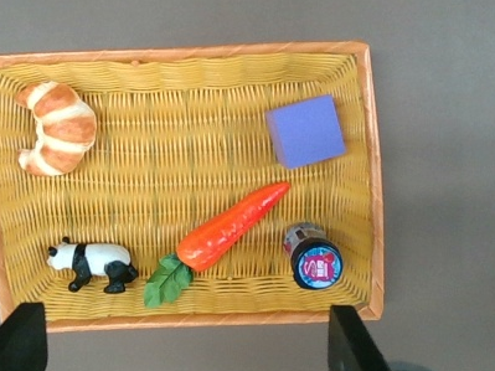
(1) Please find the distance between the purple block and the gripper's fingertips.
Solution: 13.2 inches.
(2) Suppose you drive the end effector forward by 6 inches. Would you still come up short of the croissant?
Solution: Yes.
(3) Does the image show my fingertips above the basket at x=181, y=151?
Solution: No.
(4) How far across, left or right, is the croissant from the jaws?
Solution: Left: 5.6 inches.
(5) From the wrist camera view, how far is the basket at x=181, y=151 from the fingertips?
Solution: 14.9 inches.
